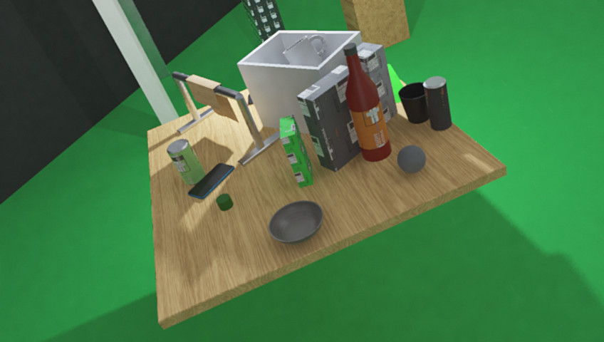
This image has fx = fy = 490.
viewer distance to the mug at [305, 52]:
1.4 m
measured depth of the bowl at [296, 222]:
1.1 m
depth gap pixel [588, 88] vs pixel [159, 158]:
0.7 m
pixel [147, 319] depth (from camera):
2.0 m
